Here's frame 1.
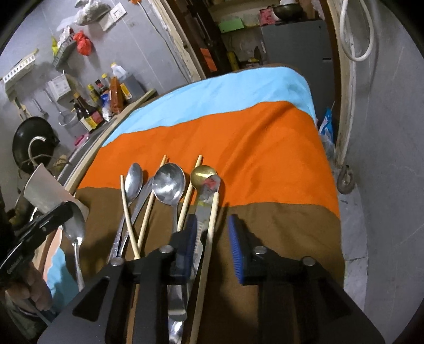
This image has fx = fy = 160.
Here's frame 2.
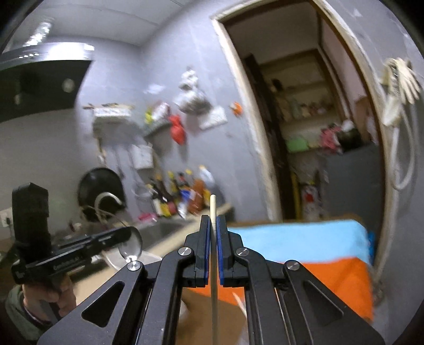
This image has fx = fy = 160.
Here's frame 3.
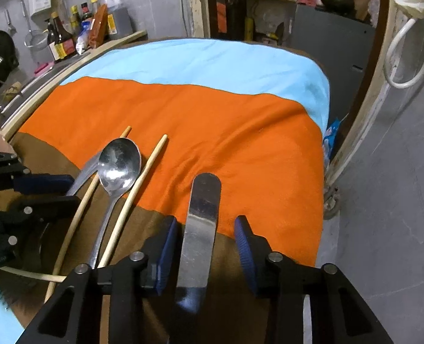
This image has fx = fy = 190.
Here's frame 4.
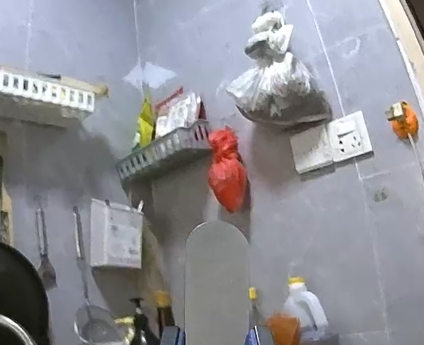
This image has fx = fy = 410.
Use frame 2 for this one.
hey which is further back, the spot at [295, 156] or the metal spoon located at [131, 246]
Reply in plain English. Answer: I think the spot at [295, 156].
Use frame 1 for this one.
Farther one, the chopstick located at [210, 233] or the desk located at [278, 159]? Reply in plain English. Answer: The desk is further.
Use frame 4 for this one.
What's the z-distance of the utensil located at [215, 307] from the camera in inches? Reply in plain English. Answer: Roughly 4.7 inches from the viewpoint.
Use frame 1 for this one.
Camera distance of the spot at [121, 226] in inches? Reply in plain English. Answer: Roughly 6.5 inches from the viewpoint.
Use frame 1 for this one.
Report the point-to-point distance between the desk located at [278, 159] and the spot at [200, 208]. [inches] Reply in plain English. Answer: My estimate is 3.6 inches.
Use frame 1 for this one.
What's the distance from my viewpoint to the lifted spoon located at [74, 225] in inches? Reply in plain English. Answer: Close to 4.7 inches.
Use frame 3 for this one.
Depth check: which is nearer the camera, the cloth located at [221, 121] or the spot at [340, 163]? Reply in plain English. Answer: Pretty sure it's the cloth located at [221, 121].
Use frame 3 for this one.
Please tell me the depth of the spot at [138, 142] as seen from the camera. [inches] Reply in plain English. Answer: Maybe 6.5 inches.
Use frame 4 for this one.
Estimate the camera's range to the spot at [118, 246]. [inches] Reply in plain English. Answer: I'd estimate 36.0 inches.
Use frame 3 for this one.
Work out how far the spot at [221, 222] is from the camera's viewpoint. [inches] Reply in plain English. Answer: The spot at [221, 222] sits about 4.7 inches away.
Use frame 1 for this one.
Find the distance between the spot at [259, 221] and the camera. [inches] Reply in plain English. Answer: The camera is 4.7 inches from the spot at [259, 221].
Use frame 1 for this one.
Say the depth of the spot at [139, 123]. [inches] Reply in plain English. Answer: It's 14.0 inches away.
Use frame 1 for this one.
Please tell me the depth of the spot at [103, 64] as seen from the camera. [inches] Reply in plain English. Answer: About 23.8 inches from the camera.
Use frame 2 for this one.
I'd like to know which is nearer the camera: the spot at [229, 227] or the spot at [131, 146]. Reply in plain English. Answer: The closer one is the spot at [229, 227].
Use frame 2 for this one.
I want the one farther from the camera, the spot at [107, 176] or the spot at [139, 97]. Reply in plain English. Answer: The spot at [139, 97], by depth.
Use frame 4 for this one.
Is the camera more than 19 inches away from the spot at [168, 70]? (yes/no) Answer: yes
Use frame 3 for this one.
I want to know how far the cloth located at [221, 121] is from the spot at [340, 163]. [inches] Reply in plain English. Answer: It comes to 35.0 inches.
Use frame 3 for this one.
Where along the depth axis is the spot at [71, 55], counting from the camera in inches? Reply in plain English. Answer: It's 21.5 inches away.
